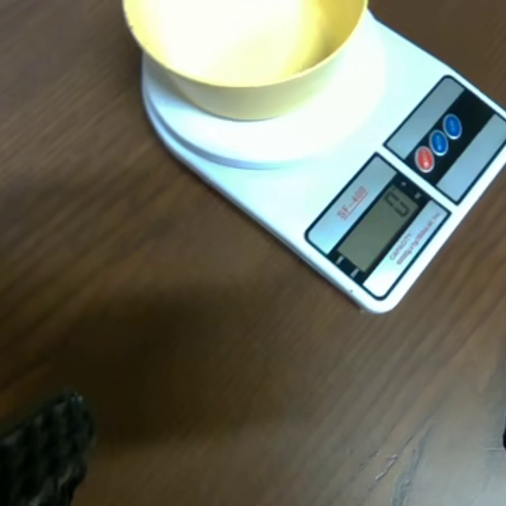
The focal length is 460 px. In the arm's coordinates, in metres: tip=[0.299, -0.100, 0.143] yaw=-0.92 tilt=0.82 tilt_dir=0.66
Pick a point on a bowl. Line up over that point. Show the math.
Bowl: at (250, 51)
Spot straight below the gripper: (300, 421)
Gap right in the picture ≈ -0.031 m
Gap up in the picture ≈ 0.194 m
Picture right, in the arm's axes = (cos(yaw), sin(yaw)) = (cos(-0.92), sin(-0.92)) = (0.606, -0.796)
Picture up, in the arm's axes = (-sin(yaw), cos(yaw)) = (0.796, 0.606)
Move = gap right · picture right + gap up · picture up = -0.031 · (0.606, -0.796) + 0.194 · (0.796, 0.606) = (0.136, 0.142) m
Goal = tip + move = (0.299, -0.100) + (0.136, 0.142) = (0.435, 0.042) m
Distance to move = √(0.136² + 0.142²) = 0.197 m
Already lined up (within 0.02 m)? 0.197 ≥ 0.02, so no
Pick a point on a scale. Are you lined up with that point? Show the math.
Scale: at (314, 155)
Spot straight below the gripper: (300, 421)
Gap right in the picture ≈ 0.006 m
Gap up in the picture ≈ 0.137 m
Picture right, in the arm's axes = (cos(yaw), sin(yaw)) = (cos(-0.92), sin(-0.92)) = (0.606, -0.796)
Picture up, in the arm's axes = (-sin(yaw), cos(yaw)) = (0.796, 0.606)
Move = gap right · picture right + gap up · picture up = 0.006 · (0.606, -0.796) + 0.137 · (0.796, 0.606) = (0.113, 0.078) m
Goal = tip + move = (0.299, -0.100) + (0.113, 0.078) = (0.412, -0.022) m
Distance to move = √(0.113² + 0.078²) = 0.137 m
Lined up (within 0.02 m)? 0.137 ≥ 0.02, so no
